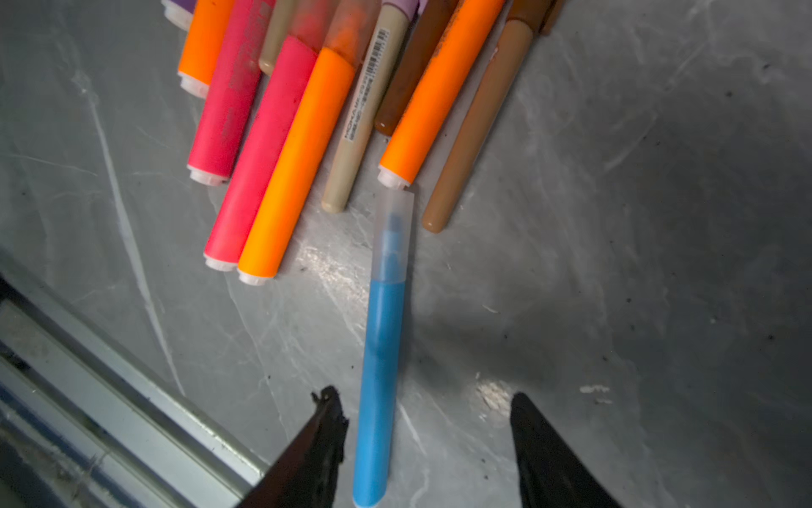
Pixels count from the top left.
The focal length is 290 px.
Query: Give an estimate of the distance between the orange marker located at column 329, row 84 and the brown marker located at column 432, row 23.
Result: 1.8 inches
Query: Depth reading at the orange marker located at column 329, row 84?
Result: 4.6 inches
